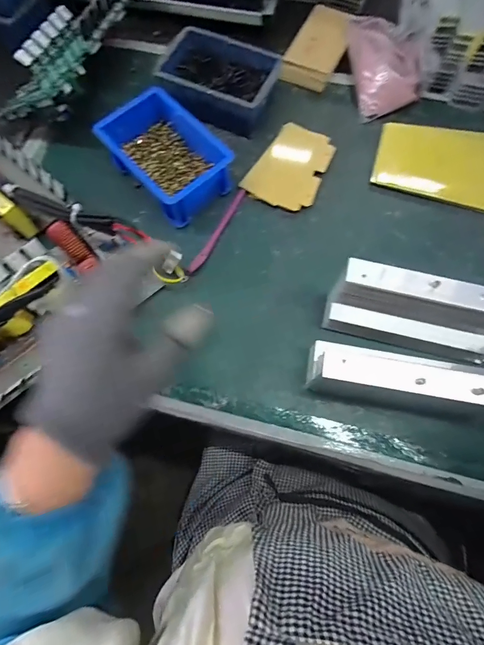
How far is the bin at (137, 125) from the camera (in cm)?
40.9
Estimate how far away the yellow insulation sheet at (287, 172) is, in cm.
43.2
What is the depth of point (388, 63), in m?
0.434
